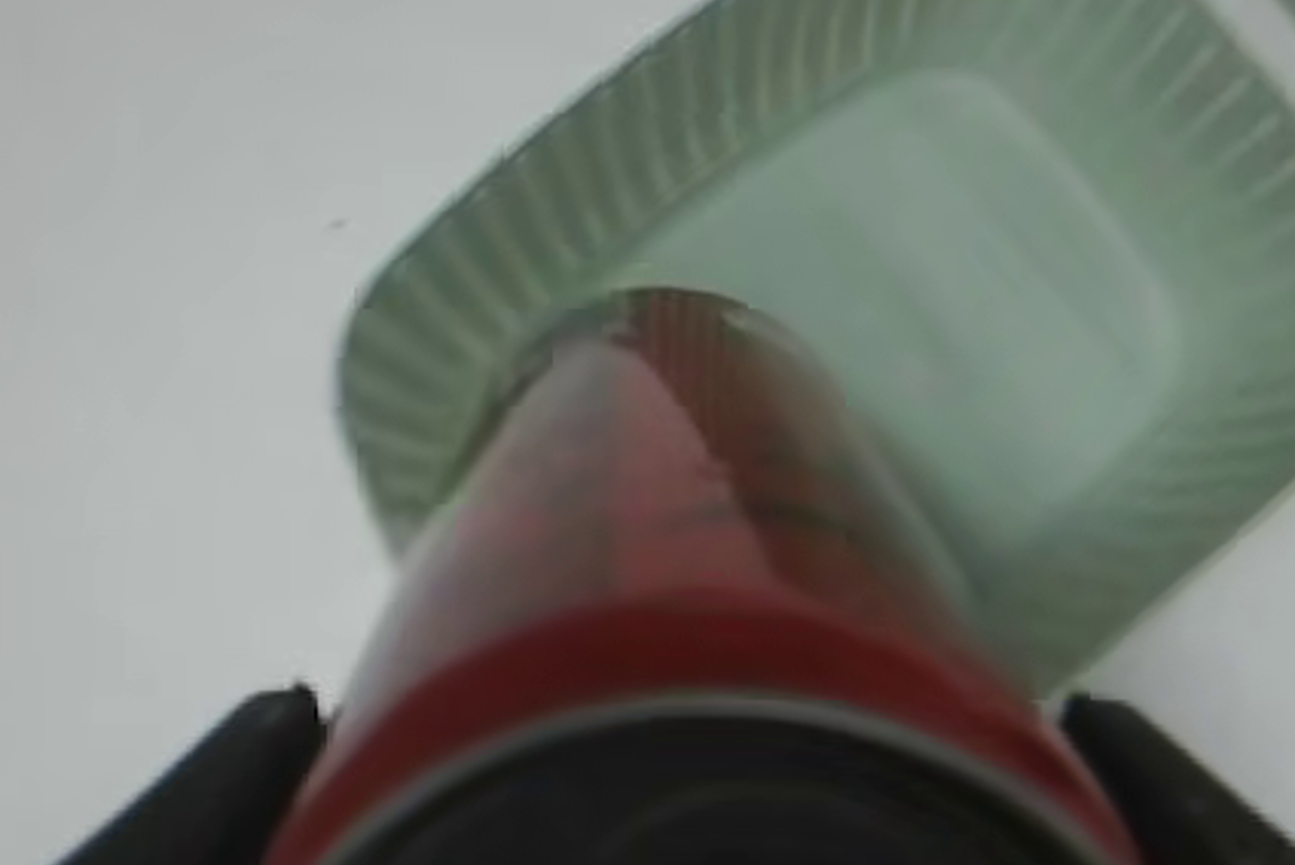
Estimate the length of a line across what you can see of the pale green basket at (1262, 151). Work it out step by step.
Real span ≈ 18.0 cm
Opposite edges: (659, 37), (1132, 622)
Span in the image = √((1132 − 659)² + (622 − 37)²) = 752 px
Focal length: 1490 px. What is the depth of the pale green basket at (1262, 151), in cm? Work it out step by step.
Depth = focal length × real span / span in the image = 1490 × 18.0 / 752 = 35.7 cm
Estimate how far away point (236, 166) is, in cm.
40.0
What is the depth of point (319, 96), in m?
0.404
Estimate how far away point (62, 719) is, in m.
0.376
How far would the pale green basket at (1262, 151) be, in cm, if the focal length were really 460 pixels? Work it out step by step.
Depth = focal length × real span / span in the image = 460 × 18.0 / 752 = 11.0 cm
